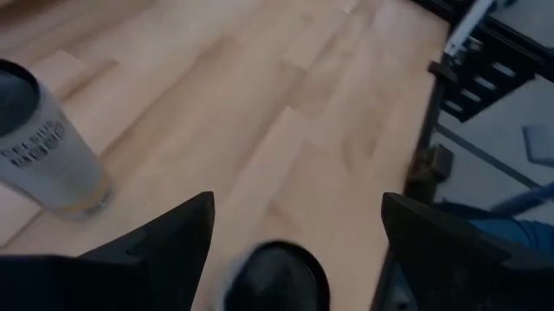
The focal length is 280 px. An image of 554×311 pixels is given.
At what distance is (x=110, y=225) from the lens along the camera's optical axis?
10.86 inches

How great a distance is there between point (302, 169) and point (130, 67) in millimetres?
256

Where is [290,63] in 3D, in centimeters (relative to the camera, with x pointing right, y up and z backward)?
(1.8, 14.8, -43.6)

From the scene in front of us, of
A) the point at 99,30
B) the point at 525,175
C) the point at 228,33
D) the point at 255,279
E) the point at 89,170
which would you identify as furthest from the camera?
the point at 525,175

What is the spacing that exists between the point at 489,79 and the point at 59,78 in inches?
32.40

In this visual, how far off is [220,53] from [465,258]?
1.321ft

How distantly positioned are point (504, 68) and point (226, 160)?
0.667 m

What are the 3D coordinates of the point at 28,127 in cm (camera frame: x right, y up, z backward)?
(-13.5, 1.7, -15.0)

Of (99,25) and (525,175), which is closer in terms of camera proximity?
(99,25)

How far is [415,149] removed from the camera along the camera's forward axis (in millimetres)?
430

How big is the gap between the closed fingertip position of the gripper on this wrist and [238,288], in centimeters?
6.8

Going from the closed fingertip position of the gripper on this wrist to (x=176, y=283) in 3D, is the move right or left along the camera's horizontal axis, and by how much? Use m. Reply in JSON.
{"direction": "left", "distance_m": 0.035}

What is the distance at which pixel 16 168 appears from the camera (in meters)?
0.164

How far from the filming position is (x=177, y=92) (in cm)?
35.9

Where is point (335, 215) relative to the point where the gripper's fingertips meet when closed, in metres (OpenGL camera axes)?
(0.060, -0.052, -0.238)

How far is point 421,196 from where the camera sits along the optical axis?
360 millimetres

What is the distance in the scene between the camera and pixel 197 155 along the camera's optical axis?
33.1 centimetres

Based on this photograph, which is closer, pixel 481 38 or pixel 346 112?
pixel 346 112

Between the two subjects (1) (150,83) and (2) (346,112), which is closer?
(1) (150,83)

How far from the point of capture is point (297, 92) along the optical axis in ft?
1.361

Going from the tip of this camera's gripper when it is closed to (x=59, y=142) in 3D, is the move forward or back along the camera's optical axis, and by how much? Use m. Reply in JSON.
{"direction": "forward", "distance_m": 0.066}

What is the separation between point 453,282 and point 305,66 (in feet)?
1.343

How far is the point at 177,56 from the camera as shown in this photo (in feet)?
1.258

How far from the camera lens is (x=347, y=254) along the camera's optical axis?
1.086 feet

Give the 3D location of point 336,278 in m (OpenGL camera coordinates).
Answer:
(0.065, -0.136, -0.315)

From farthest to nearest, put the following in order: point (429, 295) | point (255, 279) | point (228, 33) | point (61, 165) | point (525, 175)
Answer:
point (525, 175), point (228, 33), point (61, 165), point (255, 279), point (429, 295)

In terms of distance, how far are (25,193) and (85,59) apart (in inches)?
8.44
